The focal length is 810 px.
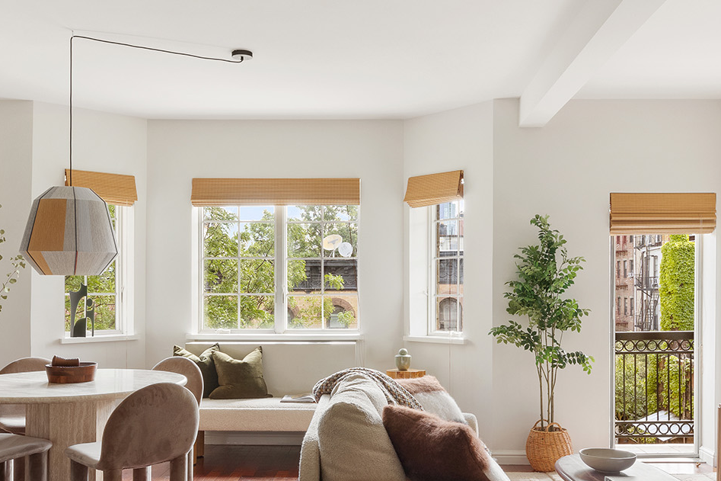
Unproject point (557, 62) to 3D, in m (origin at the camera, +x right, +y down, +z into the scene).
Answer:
(1.06, -0.94, 4.40)

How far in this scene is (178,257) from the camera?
6633 millimetres

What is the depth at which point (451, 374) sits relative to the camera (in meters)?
6.08

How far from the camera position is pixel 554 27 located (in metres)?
4.22

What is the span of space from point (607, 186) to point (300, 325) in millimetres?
2653

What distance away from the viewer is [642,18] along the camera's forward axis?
3.43m

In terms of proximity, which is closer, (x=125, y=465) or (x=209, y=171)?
(x=125, y=465)

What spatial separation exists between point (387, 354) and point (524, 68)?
8.40ft

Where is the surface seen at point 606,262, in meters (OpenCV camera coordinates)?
(1.77, 0.17, 5.80)

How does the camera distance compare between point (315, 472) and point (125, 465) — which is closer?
point (315, 472)

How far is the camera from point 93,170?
6.27m

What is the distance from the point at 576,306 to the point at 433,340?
3.95 feet

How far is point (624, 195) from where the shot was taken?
19.1 ft

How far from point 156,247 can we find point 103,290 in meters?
0.55

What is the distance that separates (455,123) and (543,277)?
4.62 feet

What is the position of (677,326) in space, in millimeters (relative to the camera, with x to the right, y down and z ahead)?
(2857, 786, 7239)

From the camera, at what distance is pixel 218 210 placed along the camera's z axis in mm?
6730

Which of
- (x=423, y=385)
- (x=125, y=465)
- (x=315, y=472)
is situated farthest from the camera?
(x=423, y=385)

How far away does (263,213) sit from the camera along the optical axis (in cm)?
674

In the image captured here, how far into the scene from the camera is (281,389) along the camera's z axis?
6321mm

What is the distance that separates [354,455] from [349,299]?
379 cm

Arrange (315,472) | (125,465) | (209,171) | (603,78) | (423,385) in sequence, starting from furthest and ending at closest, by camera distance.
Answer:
1. (209,171)
2. (603,78)
3. (423,385)
4. (125,465)
5. (315,472)

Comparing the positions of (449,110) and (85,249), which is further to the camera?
(449,110)
